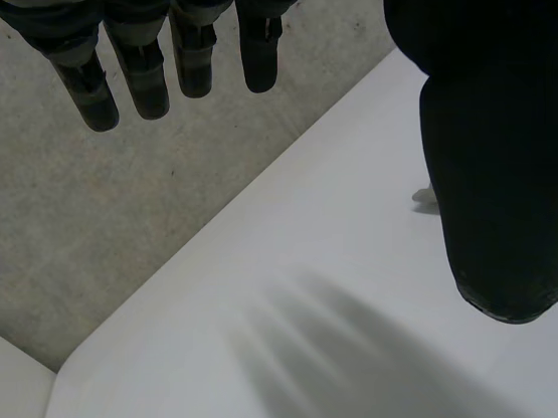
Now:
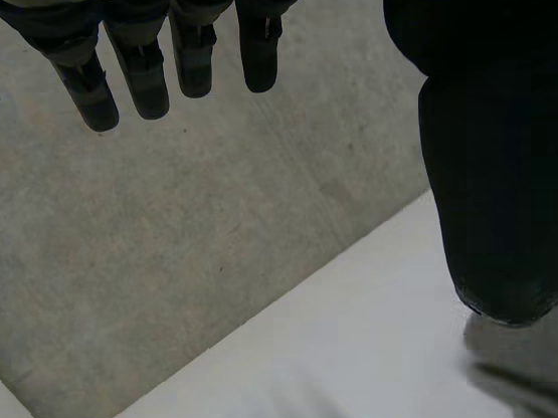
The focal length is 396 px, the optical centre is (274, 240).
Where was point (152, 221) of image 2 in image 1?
[88, 131]
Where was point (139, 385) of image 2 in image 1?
[110, 299]
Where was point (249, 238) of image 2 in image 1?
[196, 138]
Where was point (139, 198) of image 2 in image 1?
[68, 107]
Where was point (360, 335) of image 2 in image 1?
[313, 204]
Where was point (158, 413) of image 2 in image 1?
[132, 318]
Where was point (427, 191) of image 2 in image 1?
[373, 69]
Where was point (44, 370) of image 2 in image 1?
[9, 298]
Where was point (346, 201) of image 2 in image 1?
[291, 88]
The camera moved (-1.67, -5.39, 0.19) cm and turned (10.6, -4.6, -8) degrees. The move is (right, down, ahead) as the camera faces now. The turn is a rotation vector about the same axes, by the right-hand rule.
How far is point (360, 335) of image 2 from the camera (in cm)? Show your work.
In image 1: (313, 204)
Lens distortion: small
Without the rotation = (313, 204) rotated by (-10.6, 4.6, 8) degrees = (345, 285)
Disparity in y = 285 - 335 = -50 px
Pixels from centre = 285 - 240 = 45 px
Depth = (focal length × move down - pixels from centre × move ahead) / disparity = (396 × (-5.39) - 45 × 0.19) / (-50) = (-2134.44 - 8.55) / (-50) = -2142.99 / (-50) = 42.9 cm
